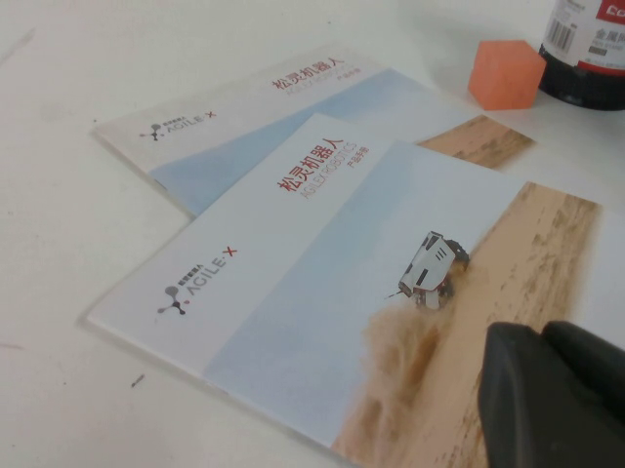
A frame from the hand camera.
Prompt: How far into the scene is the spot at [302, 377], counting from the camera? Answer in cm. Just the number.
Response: 24.5

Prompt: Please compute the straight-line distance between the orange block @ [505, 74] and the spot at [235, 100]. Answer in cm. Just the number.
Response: 18.1

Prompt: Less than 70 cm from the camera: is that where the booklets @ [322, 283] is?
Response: yes

